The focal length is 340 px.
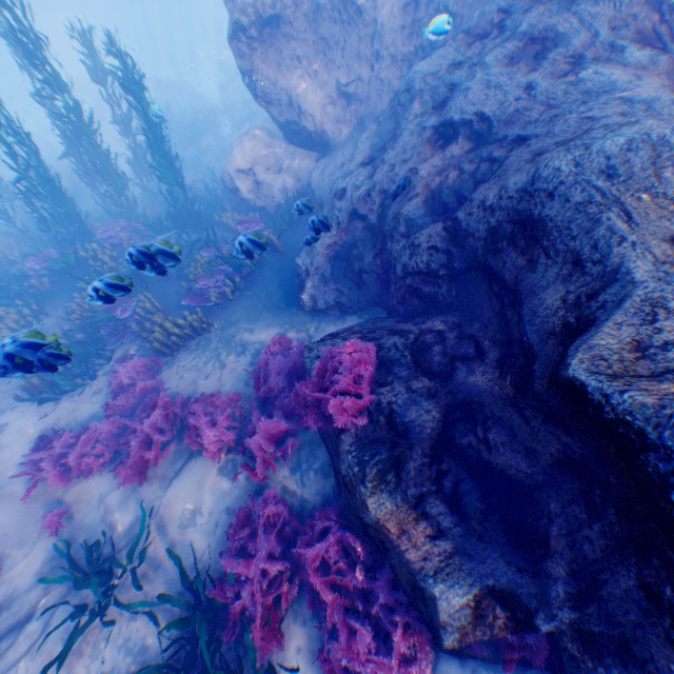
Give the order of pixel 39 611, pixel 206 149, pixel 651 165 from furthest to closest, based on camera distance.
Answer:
pixel 206 149
pixel 39 611
pixel 651 165

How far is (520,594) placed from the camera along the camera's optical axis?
3209 millimetres

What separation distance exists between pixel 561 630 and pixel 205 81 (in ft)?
321

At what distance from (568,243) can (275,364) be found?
4.60 m

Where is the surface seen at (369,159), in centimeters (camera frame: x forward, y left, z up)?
(820, -78, 432)

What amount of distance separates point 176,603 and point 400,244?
626 centimetres

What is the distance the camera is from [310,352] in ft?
18.0

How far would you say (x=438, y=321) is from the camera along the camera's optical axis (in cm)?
521

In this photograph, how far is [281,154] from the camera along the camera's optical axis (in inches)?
445

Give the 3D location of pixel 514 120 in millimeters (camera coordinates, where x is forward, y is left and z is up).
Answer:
(5605, -2952, 3600)

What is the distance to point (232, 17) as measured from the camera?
9.21 metres

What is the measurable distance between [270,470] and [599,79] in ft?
25.3

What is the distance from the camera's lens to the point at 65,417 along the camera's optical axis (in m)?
7.77

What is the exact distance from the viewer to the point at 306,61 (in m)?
10.3

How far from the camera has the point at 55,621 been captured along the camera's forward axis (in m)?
4.88

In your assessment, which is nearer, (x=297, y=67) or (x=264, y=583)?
(x=264, y=583)

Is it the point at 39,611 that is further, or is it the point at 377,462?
the point at 39,611

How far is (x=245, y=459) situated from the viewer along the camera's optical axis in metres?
5.76

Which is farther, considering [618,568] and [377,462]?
[377,462]

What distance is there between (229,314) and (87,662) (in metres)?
6.39

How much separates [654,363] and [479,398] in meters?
1.91

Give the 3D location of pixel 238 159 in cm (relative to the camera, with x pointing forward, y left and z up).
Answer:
(1119, 327, 589)

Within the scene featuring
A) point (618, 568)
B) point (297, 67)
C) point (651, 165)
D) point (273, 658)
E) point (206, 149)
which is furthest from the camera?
point (206, 149)
